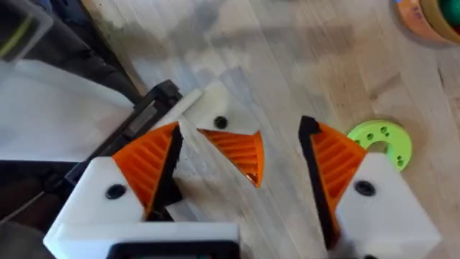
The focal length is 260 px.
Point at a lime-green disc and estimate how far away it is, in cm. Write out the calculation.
Position in the image: (382, 138)
Edges: (360, 123), (411, 155)
Apparent size = √((411 − 360)² + (155 − 123)²) = 60 px
Real size ≈ 8.2 cm
Distance from the camera = focal length × real size ÷ apparent size = 260 × 8.2 ÷ 60 = 35.5 cm
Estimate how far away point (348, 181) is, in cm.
12.8
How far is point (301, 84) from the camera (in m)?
0.367
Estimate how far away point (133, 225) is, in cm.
10.6
